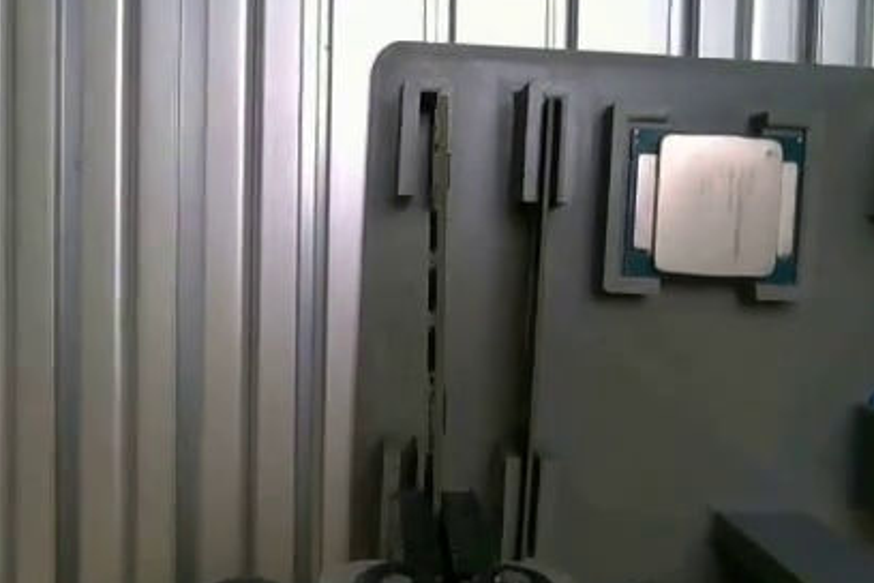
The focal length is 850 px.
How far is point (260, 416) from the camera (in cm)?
27.3
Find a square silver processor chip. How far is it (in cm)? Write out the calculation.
Location: (716, 226)
Endpoints: (715, 276), (721, 137)
Size in the image = √((721 − 715)² + (276 − 137)²) = 139 px
True size ≈ 4.2 cm
Depth = focal length × true size / size in the image = 850 × 4.2 / 139 = 25.7 cm
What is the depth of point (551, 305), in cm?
27.0
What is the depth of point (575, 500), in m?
0.271
